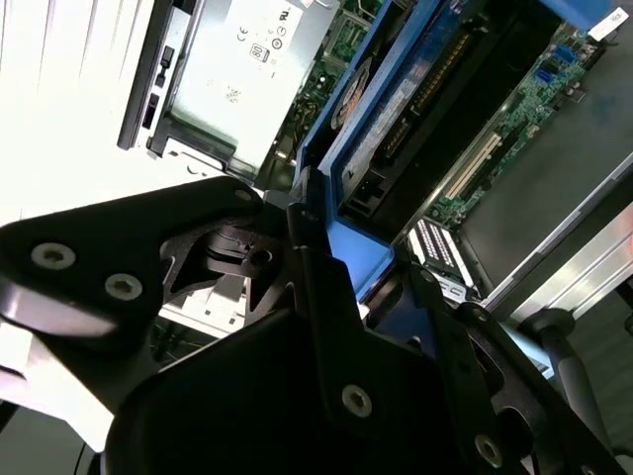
Q1. What's the range from the camera to the surface at (x=395, y=308)?
A: 12.3 cm B: 8.8 cm C: 4.5 cm D: 6.3 cm
A1. A: 12.3 cm

Q2. What's the range from the camera to the surface at (x=88, y=385)?
A: 14.2 cm B: 9.4 cm C: 21.5 cm D: 6.2 cm
A2. D: 6.2 cm

Q3. What's the range from the camera to the surface at (x=206, y=234)?
A: 6.1 cm B: 10.2 cm
A3. B: 10.2 cm

Q4. What's the range from the camera to the surface at (x=610, y=161)?
A: 60.7 cm B: 30.8 cm C: 119.6 cm
A4. B: 30.8 cm

Q5. What's the range from the camera to the surface at (x=380, y=113)?
A: 24.2 cm B: 70.0 cm C: 41.2 cm D: 14.3 cm
A5. D: 14.3 cm

Q6. What's the range from the camera to the surface at (x=347, y=149)?
A: 11.2 cm B: 22.4 cm C: 15.8 cm
A6. C: 15.8 cm

Q7. At what distance from the camera does the surface at (x=86, y=358) appear?
A: 13.9 cm B: 6.5 cm
A7. B: 6.5 cm

Q8. how far away is the surface at (x=610, y=161) from the surface at (x=380, y=113)
A: 42.0 cm B: 65.6 cm C: 26.9 cm
A8. C: 26.9 cm

